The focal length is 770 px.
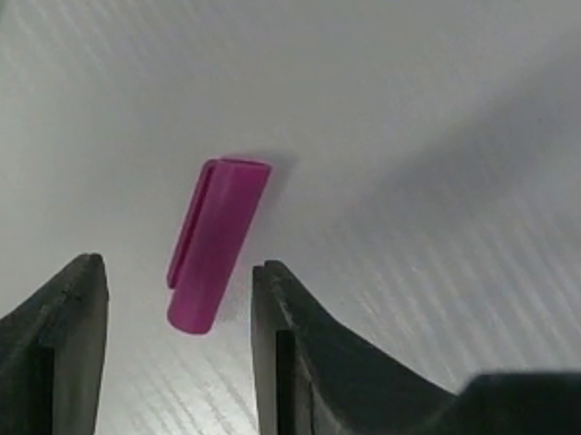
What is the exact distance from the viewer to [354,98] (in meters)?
0.167

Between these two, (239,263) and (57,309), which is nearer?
(57,309)

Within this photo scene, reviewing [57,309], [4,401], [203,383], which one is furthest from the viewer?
[203,383]

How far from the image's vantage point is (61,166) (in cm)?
17.2

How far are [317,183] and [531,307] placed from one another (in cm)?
5.5

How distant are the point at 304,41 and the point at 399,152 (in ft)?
0.104

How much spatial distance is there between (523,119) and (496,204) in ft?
0.063

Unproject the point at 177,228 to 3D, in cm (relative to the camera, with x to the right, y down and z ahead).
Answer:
(-2.6, 0.2, 17.5)

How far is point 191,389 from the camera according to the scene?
0.185 meters

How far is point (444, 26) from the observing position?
0.536ft

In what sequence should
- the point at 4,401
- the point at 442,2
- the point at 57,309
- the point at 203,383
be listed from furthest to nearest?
1. the point at 203,383
2. the point at 442,2
3. the point at 57,309
4. the point at 4,401

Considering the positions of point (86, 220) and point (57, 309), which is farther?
point (86, 220)

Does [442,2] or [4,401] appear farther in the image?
[442,2]

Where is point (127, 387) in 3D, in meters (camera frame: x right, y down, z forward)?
(-0.040, 0.041, 0.185)

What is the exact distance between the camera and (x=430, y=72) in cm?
16.6

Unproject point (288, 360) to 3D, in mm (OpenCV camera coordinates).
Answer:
(-1, 20, 109)

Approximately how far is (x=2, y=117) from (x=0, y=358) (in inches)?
3.77

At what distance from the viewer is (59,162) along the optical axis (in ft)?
0.563

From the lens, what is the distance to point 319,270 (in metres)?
0.177

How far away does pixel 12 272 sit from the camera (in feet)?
0.586

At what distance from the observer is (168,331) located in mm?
181
